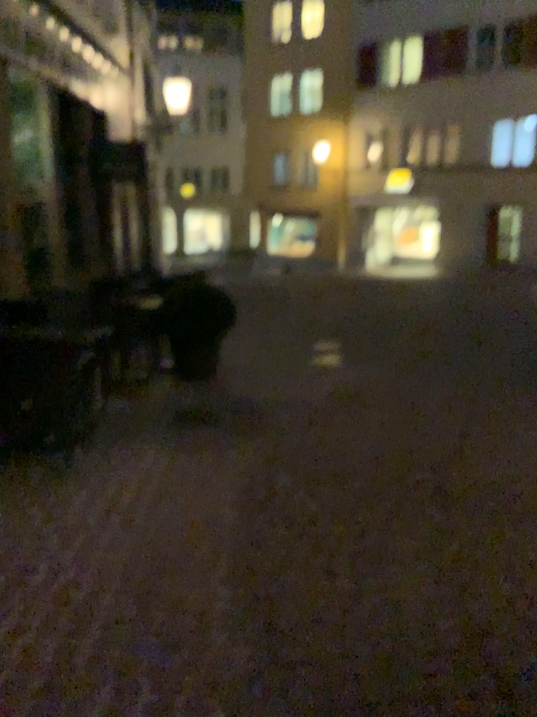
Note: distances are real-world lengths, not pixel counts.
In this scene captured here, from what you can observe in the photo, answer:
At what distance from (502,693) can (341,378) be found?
2954mm

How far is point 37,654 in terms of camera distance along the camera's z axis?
222 cm

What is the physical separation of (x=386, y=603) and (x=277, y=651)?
0.46 metres

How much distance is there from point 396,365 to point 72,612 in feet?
10.3

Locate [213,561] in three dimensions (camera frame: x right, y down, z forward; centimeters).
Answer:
(-22, 82, 284)

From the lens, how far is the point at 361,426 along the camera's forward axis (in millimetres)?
4052

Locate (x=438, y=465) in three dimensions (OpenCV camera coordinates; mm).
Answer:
(829, 522, 3425)

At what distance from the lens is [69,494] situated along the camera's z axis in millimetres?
3668

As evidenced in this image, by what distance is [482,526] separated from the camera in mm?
2781

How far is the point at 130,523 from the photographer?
3.27 metres

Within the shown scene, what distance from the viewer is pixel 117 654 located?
2223 millimetres

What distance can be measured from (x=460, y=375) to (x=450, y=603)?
2.48m

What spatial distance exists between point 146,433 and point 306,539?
61.3 inches

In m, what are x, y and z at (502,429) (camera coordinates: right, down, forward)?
(1.26, 0.38, 3.77)

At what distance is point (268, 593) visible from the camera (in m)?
2.56

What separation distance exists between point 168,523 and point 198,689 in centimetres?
127

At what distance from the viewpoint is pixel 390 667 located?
2134mm

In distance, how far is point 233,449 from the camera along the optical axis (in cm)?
398
